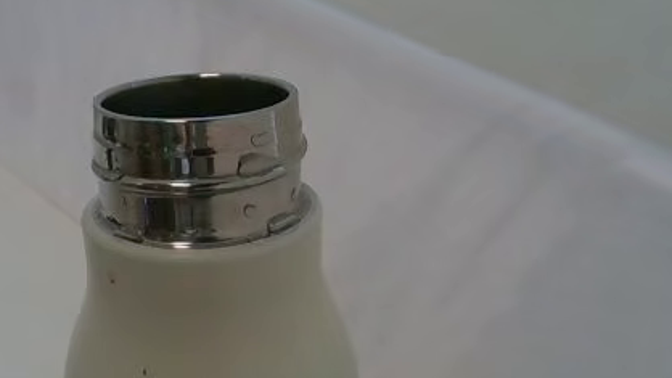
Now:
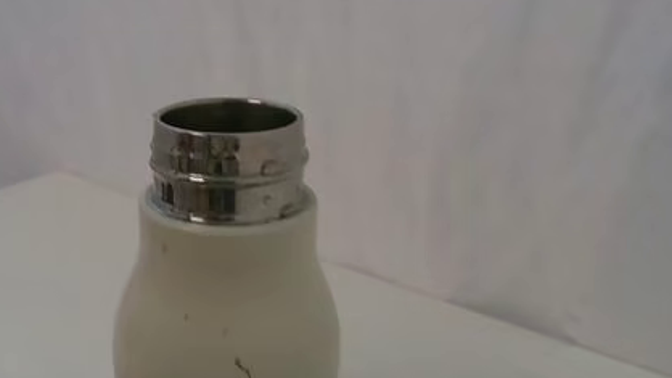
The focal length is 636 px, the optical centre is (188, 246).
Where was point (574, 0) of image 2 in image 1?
[480, 187]
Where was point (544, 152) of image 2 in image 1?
[419, 299]
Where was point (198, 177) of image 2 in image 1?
moved
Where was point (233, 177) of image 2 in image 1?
moved
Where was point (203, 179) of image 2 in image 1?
moved
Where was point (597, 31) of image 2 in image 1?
[489, 219]
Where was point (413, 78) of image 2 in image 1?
[334, 196]
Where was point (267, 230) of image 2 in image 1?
moved
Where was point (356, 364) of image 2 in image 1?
out of view
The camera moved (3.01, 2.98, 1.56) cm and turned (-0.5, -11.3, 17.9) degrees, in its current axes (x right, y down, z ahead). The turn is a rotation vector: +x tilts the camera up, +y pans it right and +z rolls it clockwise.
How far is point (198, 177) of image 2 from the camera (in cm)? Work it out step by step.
Same point in image 1: it moved, so can't triangulate
Estimated depth ≈ 13.8 cm
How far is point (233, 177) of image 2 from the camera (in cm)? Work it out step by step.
Same point in image 1: it moved, so can't triangulate
Estimated depth ≈ 13.7 cm
